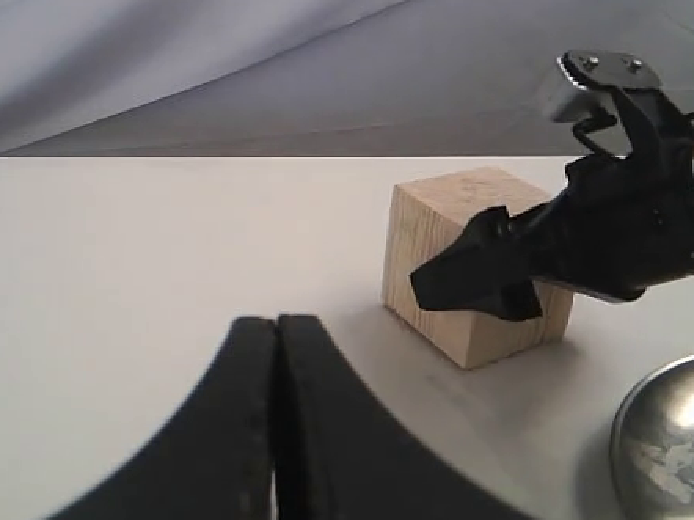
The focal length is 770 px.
Operator: fingertips—the wooden cube at column 459, row 192 distance? [centimetres] Reply in plain English.
Robot: roughly 33.4cm
